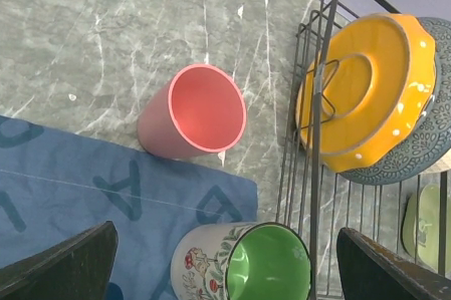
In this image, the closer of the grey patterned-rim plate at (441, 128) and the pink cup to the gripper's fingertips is the pink cup.
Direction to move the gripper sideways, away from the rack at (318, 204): left.
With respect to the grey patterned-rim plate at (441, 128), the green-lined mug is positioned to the left in the frame.
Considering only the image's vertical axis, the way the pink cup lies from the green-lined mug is up.
